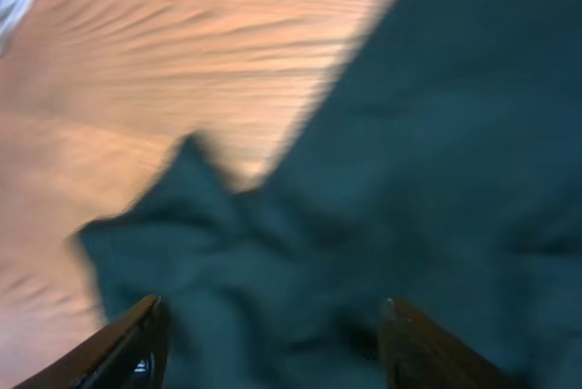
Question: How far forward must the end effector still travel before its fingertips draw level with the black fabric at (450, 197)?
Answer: Approximately 0.152 m.

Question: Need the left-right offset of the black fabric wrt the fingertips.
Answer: Right 0.118 m.

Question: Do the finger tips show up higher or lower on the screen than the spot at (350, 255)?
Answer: Lower.

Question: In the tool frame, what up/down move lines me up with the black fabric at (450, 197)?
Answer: Down 0.045 m.

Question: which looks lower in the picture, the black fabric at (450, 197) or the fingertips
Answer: The fingertips.

